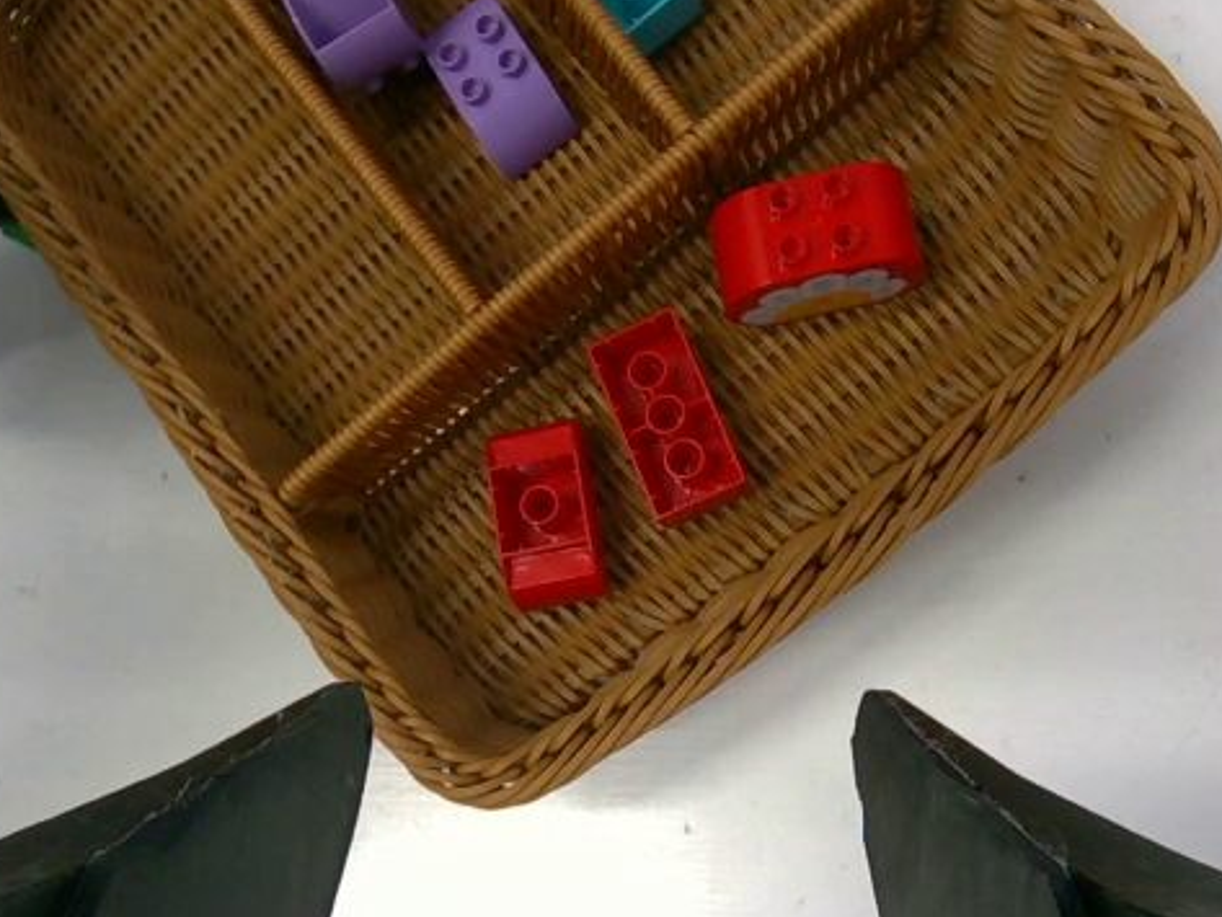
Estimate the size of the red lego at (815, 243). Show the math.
Real size ≈ 6.0 cm
Endpoints: (718, 265), (913, 222)
Size in pixels = √((913 − 718)² + (265 − 222)²) = 200 px
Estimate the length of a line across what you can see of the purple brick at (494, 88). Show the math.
Real size ≈ 3.0 cm
Endpoints: (461, 110), (535, 63)
Size in pixels = √((535 − 461)² + (110 − 63)²) = 88 px
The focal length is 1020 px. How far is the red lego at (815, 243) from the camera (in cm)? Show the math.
Depth = focal length × real size ÷ size in pixels = 1020 × 6.0 ÷ 200 = 30.6 cm
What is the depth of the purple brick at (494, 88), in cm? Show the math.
Depth = focal length × real size ÷ size in pixels = 1020 × 3.0 ÷ 88 = 34.8 cm
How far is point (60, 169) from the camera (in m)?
0.36
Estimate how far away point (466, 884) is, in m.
0.37
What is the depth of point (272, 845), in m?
0.11
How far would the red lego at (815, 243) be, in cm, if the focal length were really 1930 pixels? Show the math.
Depth = focal length × real size ÷ size in pixels = 1930 × 6.0 ÷ 200 = 57.9 cm
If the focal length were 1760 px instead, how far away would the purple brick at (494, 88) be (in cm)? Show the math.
Depth = focal length × real size ÷ size in pixels = 1760 × 3.0 ÷ 88 = 60.0 cm
